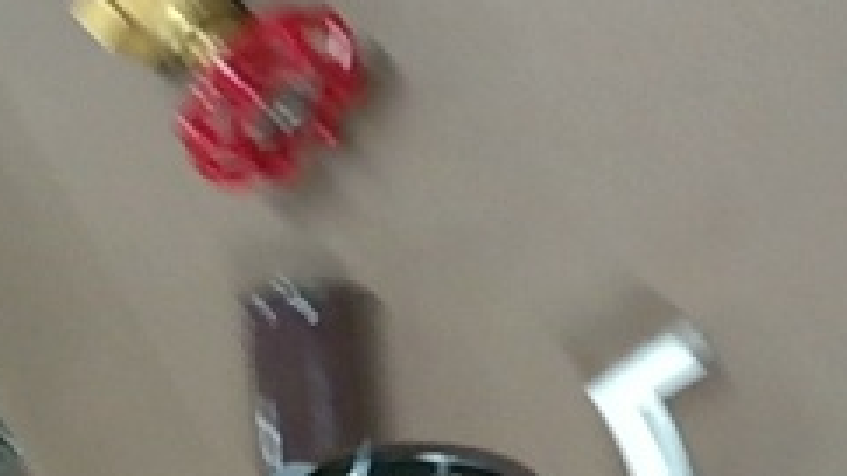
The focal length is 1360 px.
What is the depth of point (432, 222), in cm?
35.5
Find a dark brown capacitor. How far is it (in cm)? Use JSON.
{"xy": [313, 330], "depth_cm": 34.4}
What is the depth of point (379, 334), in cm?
36.1
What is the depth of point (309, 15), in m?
0.325
